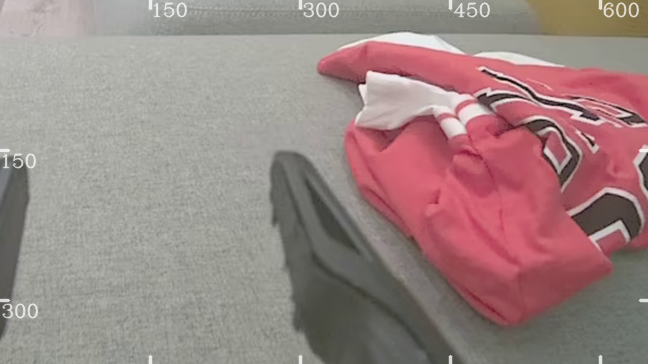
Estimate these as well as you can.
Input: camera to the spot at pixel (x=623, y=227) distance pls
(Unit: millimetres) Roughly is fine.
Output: 288 mm.
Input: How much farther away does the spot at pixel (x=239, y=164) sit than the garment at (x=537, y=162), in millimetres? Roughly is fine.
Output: 62 mm.
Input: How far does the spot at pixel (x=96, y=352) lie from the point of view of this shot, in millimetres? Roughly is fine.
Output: 231 mm.
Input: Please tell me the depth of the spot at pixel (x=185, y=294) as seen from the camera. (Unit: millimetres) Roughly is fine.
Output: 264 mm.
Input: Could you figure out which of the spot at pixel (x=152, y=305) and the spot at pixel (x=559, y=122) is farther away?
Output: The spot at pixel (x=559, y=122).
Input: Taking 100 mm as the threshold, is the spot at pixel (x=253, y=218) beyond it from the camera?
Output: Yes.
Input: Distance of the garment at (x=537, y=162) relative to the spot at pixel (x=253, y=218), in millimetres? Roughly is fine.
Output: 125 mm.
